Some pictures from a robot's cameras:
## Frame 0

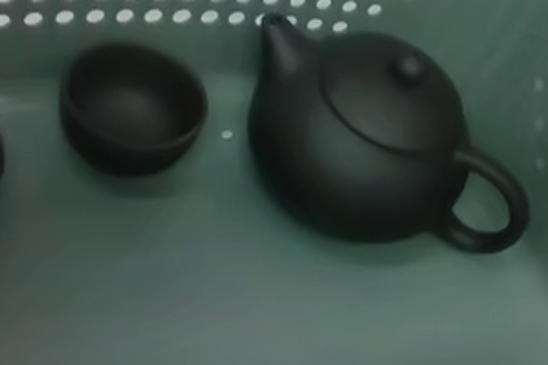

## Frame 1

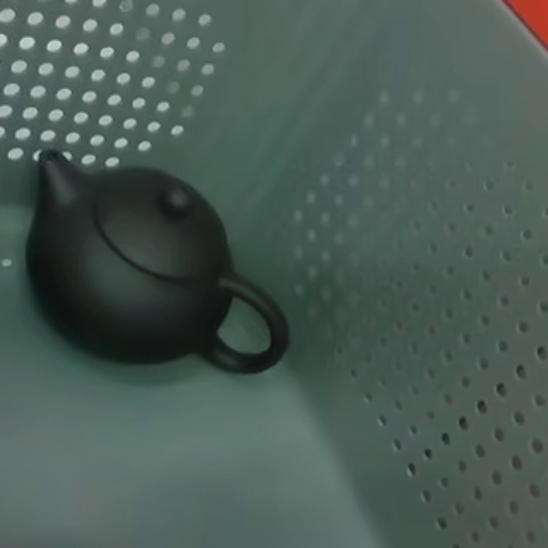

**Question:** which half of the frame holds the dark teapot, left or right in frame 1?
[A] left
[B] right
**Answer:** A

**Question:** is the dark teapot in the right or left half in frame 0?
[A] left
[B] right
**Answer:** B

